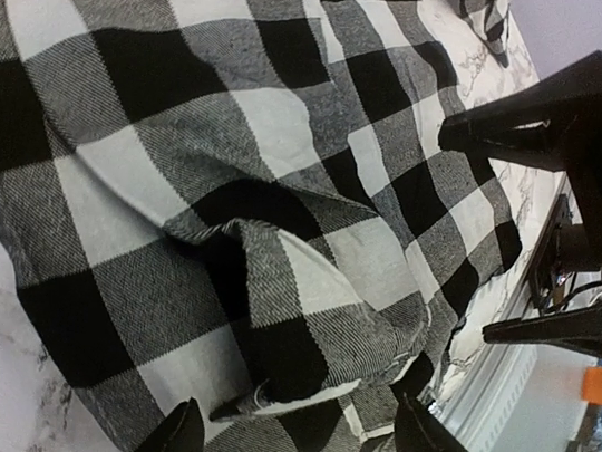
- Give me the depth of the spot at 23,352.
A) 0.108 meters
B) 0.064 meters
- A)
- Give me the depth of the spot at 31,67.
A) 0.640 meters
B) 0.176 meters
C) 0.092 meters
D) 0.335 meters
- C)
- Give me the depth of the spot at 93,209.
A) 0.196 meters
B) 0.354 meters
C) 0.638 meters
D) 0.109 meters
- D)
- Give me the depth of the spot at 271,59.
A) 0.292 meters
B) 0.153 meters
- B)
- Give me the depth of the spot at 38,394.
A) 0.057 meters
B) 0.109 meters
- B)
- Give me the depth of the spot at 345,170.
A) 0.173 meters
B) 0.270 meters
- A)
